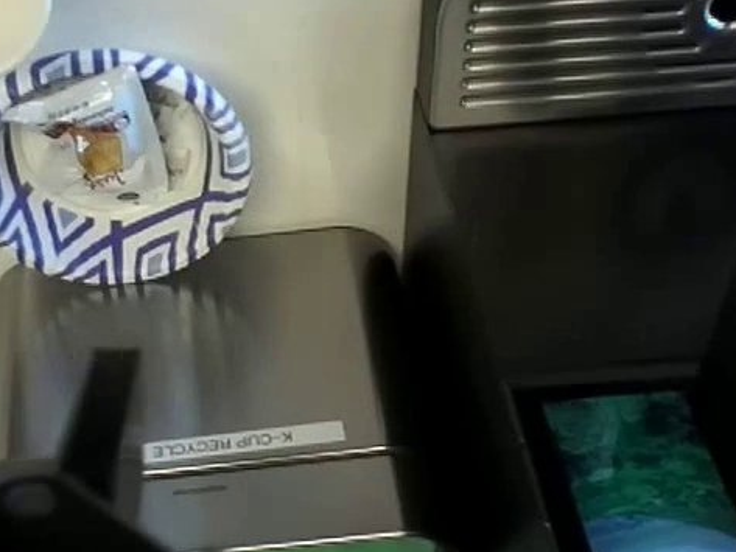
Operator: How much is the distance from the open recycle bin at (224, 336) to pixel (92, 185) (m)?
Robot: 0.108 metres
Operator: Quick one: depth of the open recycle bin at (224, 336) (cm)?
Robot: 60.6 centimetres
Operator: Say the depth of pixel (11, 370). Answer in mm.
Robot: 591 millimetres
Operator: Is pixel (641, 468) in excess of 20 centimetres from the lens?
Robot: Yes
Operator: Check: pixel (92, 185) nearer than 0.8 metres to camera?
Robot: Yes
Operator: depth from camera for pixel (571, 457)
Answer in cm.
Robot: 43.7 centimetres
